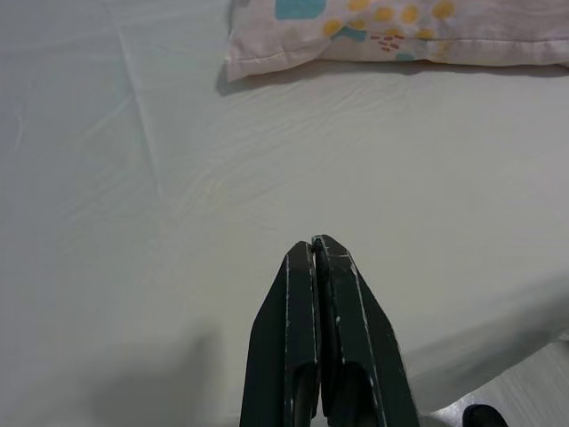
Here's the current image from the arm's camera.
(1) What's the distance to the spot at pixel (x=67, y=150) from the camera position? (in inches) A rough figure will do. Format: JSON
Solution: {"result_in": 17}
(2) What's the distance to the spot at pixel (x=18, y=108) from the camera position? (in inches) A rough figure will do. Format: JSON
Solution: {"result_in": 19}
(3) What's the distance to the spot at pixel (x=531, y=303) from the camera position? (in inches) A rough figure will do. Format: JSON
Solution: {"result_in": 11}
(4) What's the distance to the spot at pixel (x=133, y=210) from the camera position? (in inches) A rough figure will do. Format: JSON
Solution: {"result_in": 14}
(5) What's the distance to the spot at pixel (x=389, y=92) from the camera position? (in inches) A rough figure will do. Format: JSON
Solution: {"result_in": 14}
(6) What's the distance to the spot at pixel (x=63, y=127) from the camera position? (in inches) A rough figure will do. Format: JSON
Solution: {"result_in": 18}
